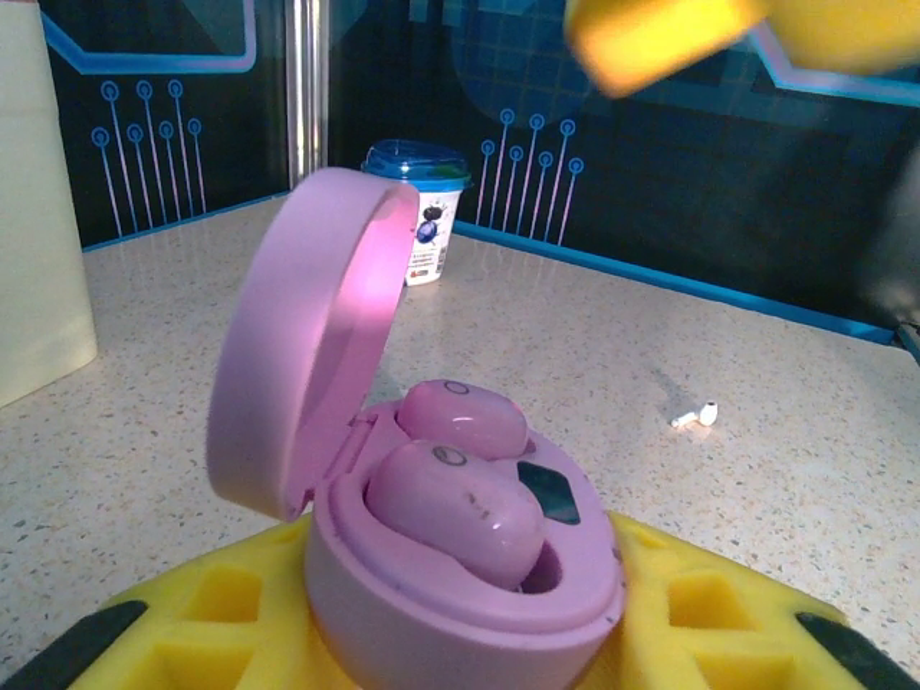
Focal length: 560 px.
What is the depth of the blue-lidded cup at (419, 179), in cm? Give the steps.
Physical span ≈ 10.2 cm
Opposite edges: (404, 139), (446, 249)
Apparent span = √((446 − 404)² + (249 − 139)²) = 118 px
Distance from the camera = focal length × physical span ÷ apparent span = 560 × 10.2 ÷ 118 = 48.4 cm
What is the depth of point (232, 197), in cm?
68.9
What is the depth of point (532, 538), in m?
0.06
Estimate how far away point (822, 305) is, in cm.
59.5
